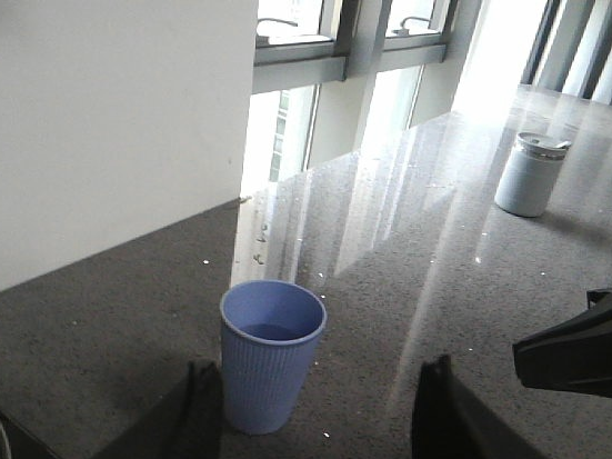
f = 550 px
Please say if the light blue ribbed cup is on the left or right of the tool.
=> Left for the light blue ribbed cup.
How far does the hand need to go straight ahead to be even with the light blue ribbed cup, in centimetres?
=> Close to 24 centimeters.
